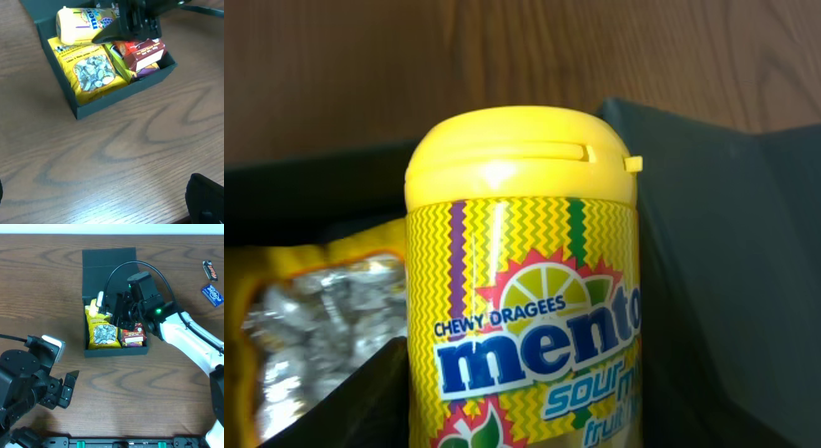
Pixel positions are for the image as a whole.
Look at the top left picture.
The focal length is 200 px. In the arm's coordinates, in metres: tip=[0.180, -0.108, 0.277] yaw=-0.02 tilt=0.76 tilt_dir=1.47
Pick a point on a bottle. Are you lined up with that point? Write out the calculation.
Bottle: at (78, 22)
Where the gripper would land if it went straight down: (78, 177)
Offset right in the image ≈ -0.012 m
Offset up in the image ≈ 0.268 m
Image right, in the arm's axes = (cos(yaw), sin(yaw)) = (cos(-0.02), sin(-0.02)) = (1.000, -0.020)
Image up, in the arm's axes = (-sin(yaw), cos(yaw)) = (0.020, 1.000)
Move = offset right × image right + offset up × image up = -0.012 × (1.000, -0.020) + 0.268 × (0.020, 1.000) = (-0.007, 0.268) m
Goal = tip + move = (0.180, -0.108) + (-0.007, 0.268) = (0.173, 0.160) m
Length of the move = √((-0.007)² + 0.268²) = 0.268 m
Lined up (within 0.02 m)? 0.268 ≥ 0.02, so no
